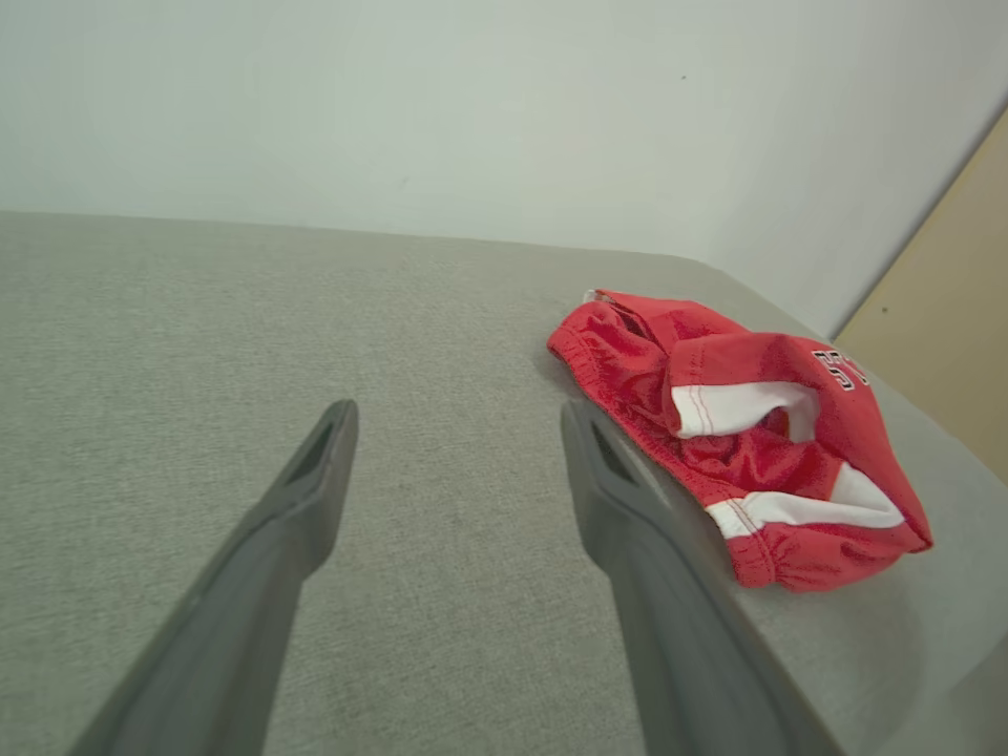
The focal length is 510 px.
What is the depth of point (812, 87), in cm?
78.7
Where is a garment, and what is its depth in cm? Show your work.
Location: (726, 463)
Endpoints: (655, 299), (878, 571)
Apparent size = √((878 - 655)² + (571 - 299)²) = 352 px
Physical size ≈ 18.9 cm
Distance from the camera = focal length · physical size / apparent size = 510 · 18.9 / 352 = 27.4 cm
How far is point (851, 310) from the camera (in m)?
1.27
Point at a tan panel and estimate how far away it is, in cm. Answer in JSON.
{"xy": [990, 366], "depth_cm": 104.3}
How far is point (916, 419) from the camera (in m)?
0.48
